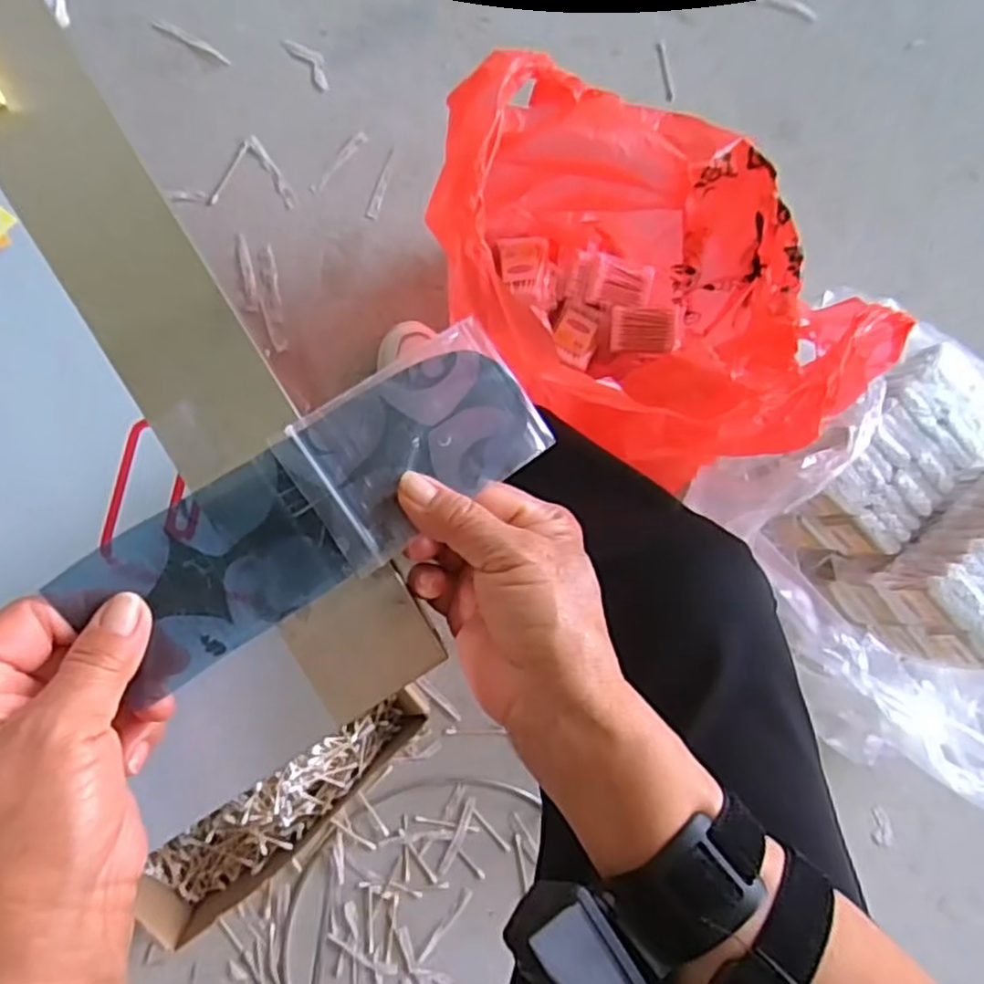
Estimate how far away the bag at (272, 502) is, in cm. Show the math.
Opposite edges: (74, 628), (501, 360)
Real size ≈ 20.5 cm
Size in pixels = √((501 − 74)² + (628 − 360)²) = 504 px
Focal length ≈ 700 px
Depth = focal length × real size / size in pixels = 700 × 20.5 / 504 = 28.5 cm
